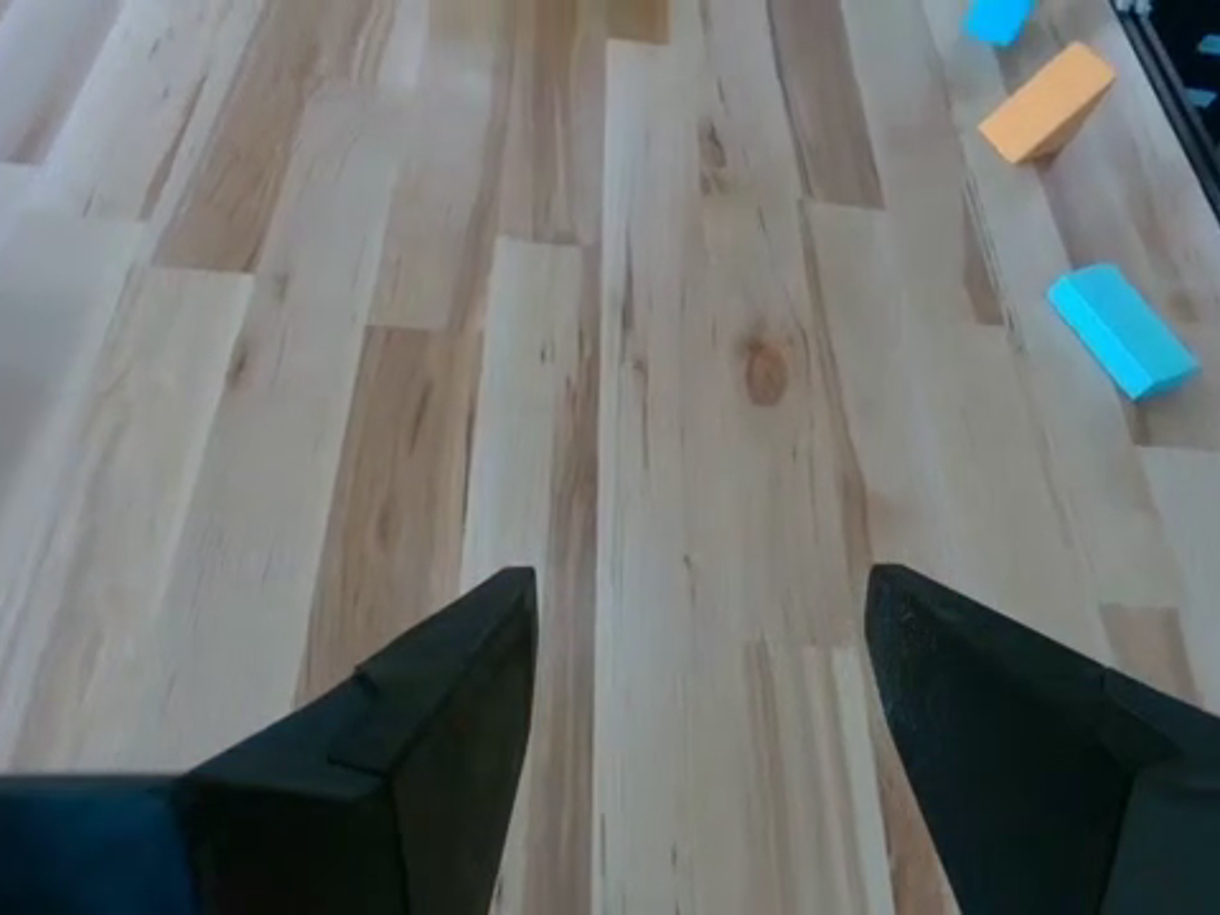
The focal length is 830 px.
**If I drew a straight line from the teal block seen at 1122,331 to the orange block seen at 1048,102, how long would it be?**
13.7 cm

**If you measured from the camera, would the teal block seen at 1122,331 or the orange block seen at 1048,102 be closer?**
the teal block

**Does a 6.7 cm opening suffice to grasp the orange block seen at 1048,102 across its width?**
yes

